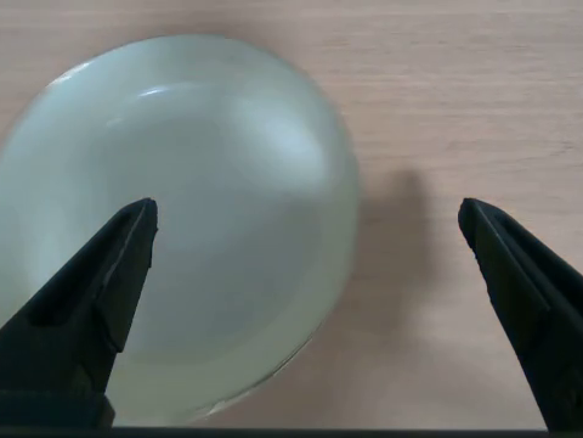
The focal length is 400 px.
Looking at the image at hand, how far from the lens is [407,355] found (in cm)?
14.9

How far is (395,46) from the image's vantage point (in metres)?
0.201

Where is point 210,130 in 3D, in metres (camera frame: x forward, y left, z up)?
(0.187, 0.038, 0.042)

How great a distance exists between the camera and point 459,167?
0.570 feet

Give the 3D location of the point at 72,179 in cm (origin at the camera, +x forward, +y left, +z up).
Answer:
(18.4, 10.3, 1.9)

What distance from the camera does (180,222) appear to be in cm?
17.3

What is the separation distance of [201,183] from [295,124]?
5.0cm

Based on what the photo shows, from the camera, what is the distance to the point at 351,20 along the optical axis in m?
0.210

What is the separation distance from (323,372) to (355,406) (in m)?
0.016

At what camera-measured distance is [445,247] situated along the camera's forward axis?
162 mm

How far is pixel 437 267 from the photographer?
0.159m

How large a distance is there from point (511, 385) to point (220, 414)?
0.106 metres

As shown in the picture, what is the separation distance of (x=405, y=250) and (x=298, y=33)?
12.7cm

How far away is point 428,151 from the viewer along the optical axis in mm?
178

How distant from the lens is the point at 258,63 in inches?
7.33

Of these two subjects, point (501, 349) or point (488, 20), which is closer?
point (501, 349)

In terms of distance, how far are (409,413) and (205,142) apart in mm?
140

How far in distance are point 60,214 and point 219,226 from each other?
0.253ft

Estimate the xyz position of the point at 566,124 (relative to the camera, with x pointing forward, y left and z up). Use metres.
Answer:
(0.177, -0.121, 0.042)
